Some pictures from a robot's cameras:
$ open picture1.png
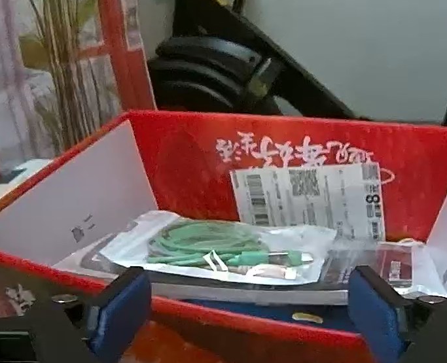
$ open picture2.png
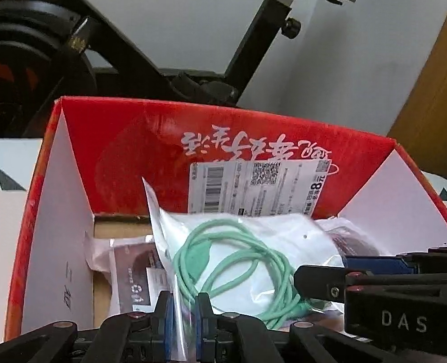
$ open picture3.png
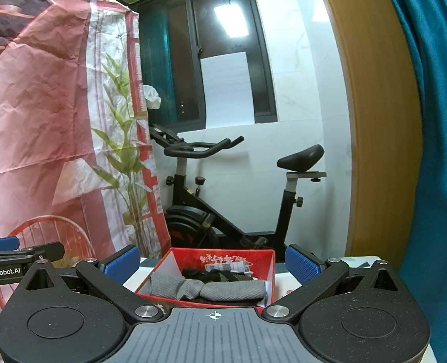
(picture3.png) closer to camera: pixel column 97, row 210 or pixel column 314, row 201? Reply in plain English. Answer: Of pixel column 97, row 210 and pixel column 314, row 201, the shallower in depth is pixel column 97, row 210.
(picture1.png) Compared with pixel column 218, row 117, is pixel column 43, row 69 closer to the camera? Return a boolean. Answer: False
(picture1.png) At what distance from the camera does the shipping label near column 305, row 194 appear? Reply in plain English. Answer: From the lens, the shipping label near column 305, row 194 is about 40.0 centimetres away.
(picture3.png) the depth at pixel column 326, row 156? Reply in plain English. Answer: The camera sees pixel column 326, row 156 at a depth of 118.4 centimetres.
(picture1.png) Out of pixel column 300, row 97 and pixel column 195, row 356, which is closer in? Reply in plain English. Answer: Of pixel column 300, row 97 and pixel column 195, row 356, the one in front from the camera's view is pixel column 195, row 356.
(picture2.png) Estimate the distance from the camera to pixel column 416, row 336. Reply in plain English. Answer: Pixel column 416, row 336 has a depth from the camera of 10.1 centimetres.
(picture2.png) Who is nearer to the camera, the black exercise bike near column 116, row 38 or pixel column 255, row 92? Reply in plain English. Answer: For the black exercise bike near column 116, row 38 versus pixel column 255, row 92, closer to the camera is the black exercise bike near column 116, row 38.
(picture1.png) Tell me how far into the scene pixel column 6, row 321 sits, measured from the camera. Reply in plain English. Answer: Pixel column 6, row 321 sits 9.3 centimetres from the camera.
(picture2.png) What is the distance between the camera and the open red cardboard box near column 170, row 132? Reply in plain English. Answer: The estimated depth of the open red cardboard box near column 170, row 132 from the camera is 23.9 centimetres.
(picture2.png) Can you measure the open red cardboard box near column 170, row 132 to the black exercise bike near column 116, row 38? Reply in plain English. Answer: The black exercise bike near column 116, row 38 lies at a distance from the open red cardboard box near column 170, row 132 of about 56.5 centimetres.
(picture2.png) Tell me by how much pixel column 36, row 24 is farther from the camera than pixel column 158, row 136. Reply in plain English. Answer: Seen from the camera, pixel column 36, row 24 lies further off than pixel column 158, row 136 by about 34.6 centimetres.
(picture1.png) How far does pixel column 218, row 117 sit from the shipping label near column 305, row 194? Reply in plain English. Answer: The 3D distance between the shipping label near column 305, row 194 and pixel column 218, row 117 comes to 9.6 centimetres.
